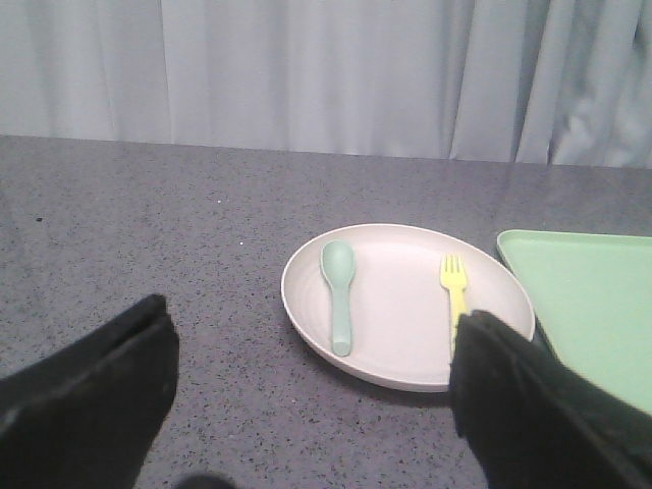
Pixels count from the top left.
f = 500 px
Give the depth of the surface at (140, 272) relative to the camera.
50.3cm

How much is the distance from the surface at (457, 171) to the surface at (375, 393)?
46.0cm

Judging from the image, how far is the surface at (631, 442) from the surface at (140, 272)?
49.3cm

